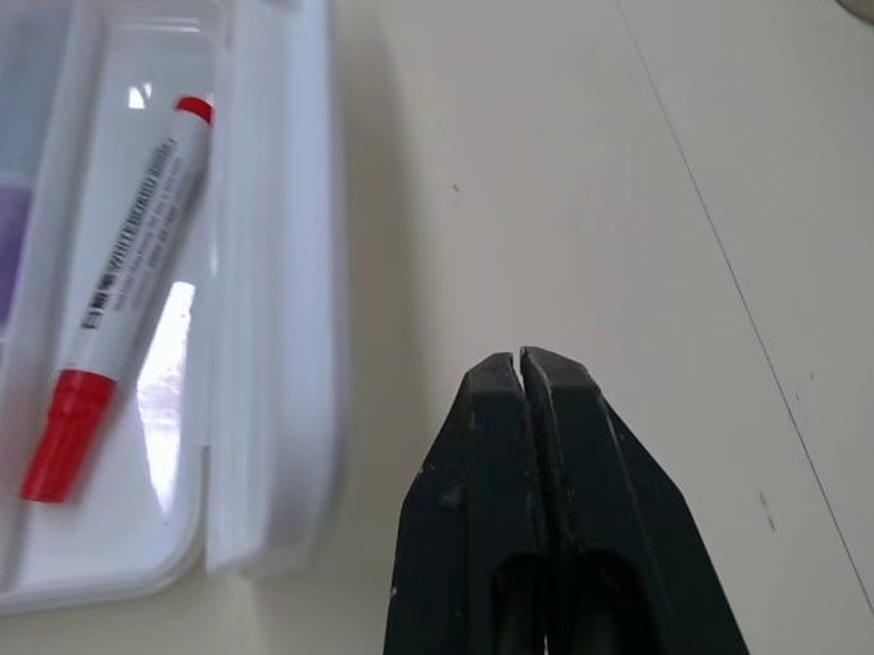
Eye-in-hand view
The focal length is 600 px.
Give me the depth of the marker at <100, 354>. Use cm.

Somewhere near 15.6 centimetres.

